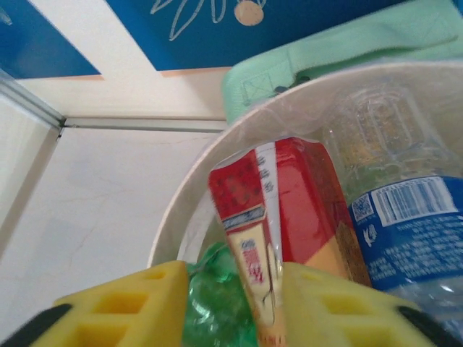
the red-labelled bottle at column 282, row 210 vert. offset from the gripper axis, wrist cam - up by 5 mm
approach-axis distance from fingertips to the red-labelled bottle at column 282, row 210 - 31 mm
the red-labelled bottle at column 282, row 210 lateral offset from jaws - right by 20 mm
